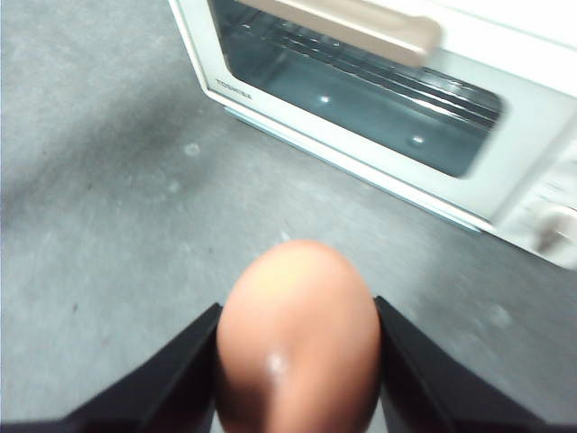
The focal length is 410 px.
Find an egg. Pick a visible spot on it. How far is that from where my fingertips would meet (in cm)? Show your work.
Where the fingertips would meet: pixel (298, 312), depth ≈ 12.3 cm
Egg: pixel (299, 328), depth ≈ 8.6 cm
Ahead = object depth - fingertip depth = 8.6 - 12.3 = -3.7 cm
Right of the fingertips ≈ 0.0 cm
Down from the fingertips ≈ -0.6 cm
Total distance = sqrt(ahead^2 + right^2 + down^2) = sqrt((-3.7)^2 + 0.0^2 + (-0.6)^2) = 3.7 cm
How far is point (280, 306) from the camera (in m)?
0.090
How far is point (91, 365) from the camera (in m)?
0.326
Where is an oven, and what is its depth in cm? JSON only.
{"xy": [442, 101], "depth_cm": 37.6}
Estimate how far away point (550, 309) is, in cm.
32.4
